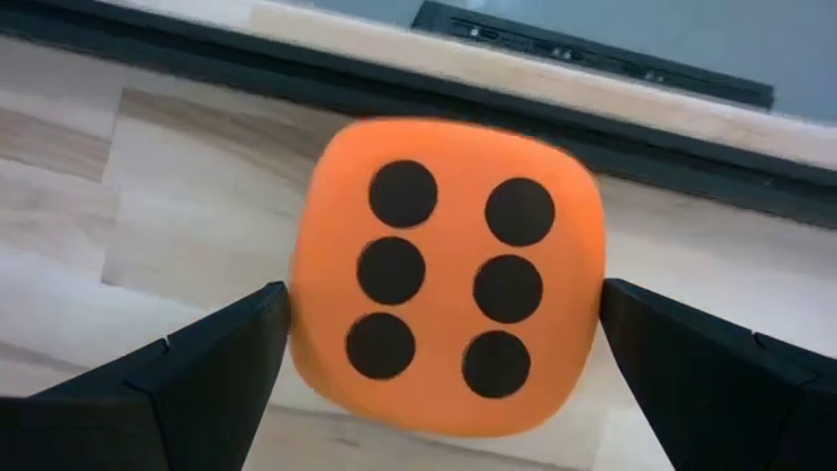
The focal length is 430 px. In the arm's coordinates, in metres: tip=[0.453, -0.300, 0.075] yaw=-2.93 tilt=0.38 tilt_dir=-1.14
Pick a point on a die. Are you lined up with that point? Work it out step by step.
Die: pixel (449, 274)
Going straight down, the gripper lands at: (455, 308)
Error right in the image ≈ -0.002 m
Error up in the image ≈ 0.009 m
Image right, in the arm's axes = (cos(yaw), sin(yaw)) = (cos(-2.93), sin(-2.93)) = (-0.978, -0.210)
Image up, in the arm's axes = (-sin(yaw), cos(yaw)) = (0.210, -0.978)
Move = error right · image right + error up · image up = -0.002 · (-0.978, -0.210) + 0.009 · (0.210, -0.978) = (0.004, -0.008) m
New position = tip + move = (0.453, -0.300) + (0.004, -0.008) = (0.457, -0.308) m
Distance to move = √(0.004² + (-0.008)²) = 0.009 m
Lined up (within 0.02 m)? 0.009 < 0.02, so yes
